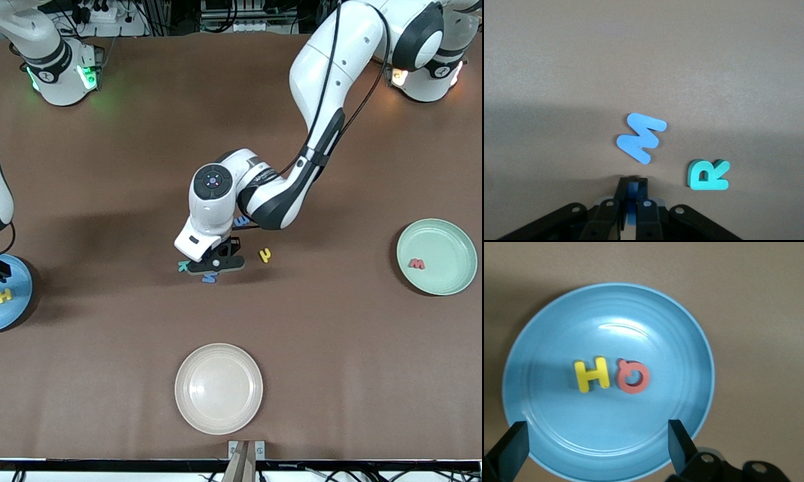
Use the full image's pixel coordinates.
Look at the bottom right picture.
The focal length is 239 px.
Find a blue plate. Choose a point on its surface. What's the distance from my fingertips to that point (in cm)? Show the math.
Where the fingertips would meet: pixel (598, 423), depth: about 16.4 cm
Blue plate: pixel (539, 435), depth: about 22.6 cm
Forward = object depth - fingertip depth = 22.6 - 16.4 = 6.2 cm
Right of the fingertips: about -6.1 cm
Down from the fingertips: about 3.4 cm
Total distance = sqrt(forward^2 + right^2 + down^2) = sqrt(6.2^2 + (-6.1)^2 + 3.4^2) = 9.3 cm
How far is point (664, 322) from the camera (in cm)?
23.3
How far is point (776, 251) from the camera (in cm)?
24.9
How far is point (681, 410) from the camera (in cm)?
25.0
